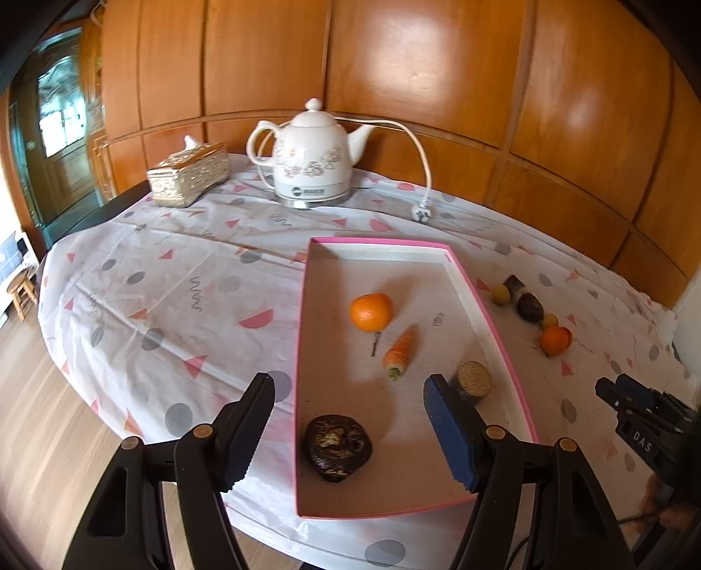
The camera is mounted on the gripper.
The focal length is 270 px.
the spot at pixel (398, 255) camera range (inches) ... 14
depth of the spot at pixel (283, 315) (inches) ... 11
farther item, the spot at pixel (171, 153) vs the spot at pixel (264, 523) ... spot at pixel (171, 153)
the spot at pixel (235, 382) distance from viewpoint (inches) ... 8
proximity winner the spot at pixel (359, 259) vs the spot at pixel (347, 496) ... spot at pixel (347, 496)
